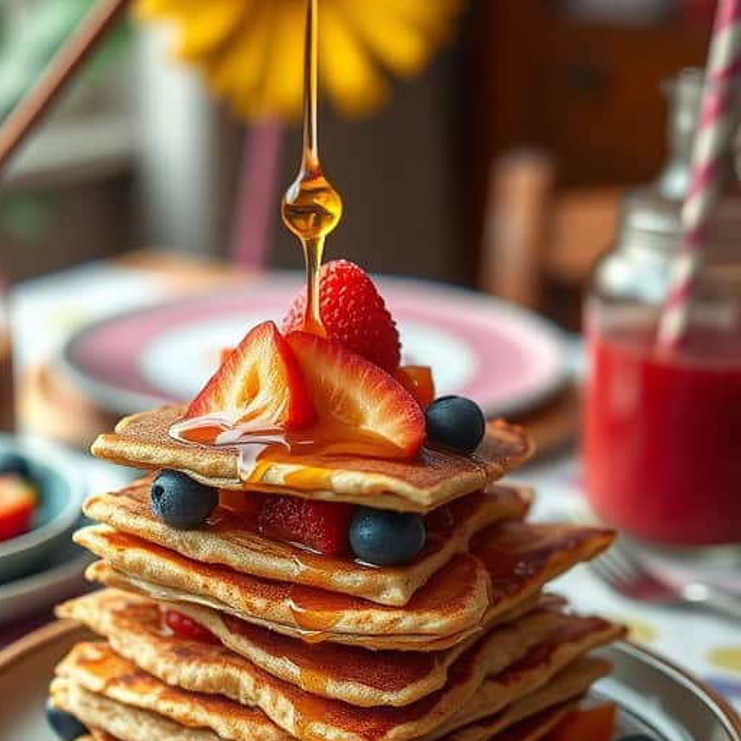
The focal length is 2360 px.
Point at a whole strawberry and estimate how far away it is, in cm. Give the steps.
Pixel: (351, 314)
Edges: (319, 286), (399, 357)
Apparent span = √((399 − 319)² + (357 − 286)²) = 107 px
True span ≈ 2.2 cm
Depth = focal length × true span / apparent span = 2360 × 2.2 / 107 = 48.5 cm
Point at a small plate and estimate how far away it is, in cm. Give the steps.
Pixel: (226, 312)
Edges: (67, 344), (564, 344)
Apparent span = 564 − 67 = 497 px
True span ≈ 16.9 cm
Depth = focal length × true span / apparent span = 2360 × 16.9 / 497 = 80.2 cm
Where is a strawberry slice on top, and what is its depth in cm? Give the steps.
Pixel: (357, 402)
Edges: (288, 337), (415, 454)
Apparent span = √((415 − 288)² + (454 − 337)²) = 173 px
True span ≈ 3.4 cm
Depth = focal length × true span / apparent span = 2360 × 3.4 / 173 = 46.4 cm
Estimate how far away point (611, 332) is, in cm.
68.3
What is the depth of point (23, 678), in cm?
54.5
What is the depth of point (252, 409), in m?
0.47
